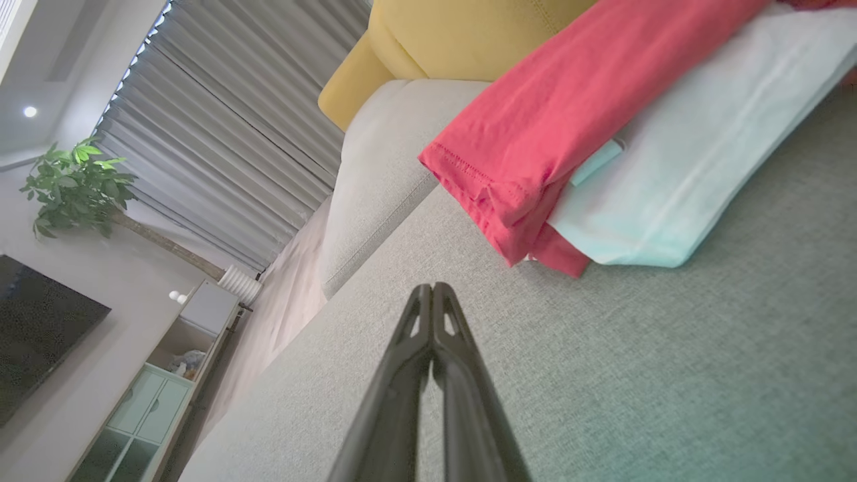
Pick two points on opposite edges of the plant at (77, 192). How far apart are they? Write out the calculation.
Physical span ≈ 67.0 cm
Edge pixels: (77, 144), (78, 228)
Span in the image = √((78 − 77)² + (228 − 144)²) = 84 px
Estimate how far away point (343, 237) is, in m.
0.67
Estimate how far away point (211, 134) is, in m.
3.15
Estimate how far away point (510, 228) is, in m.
0.16
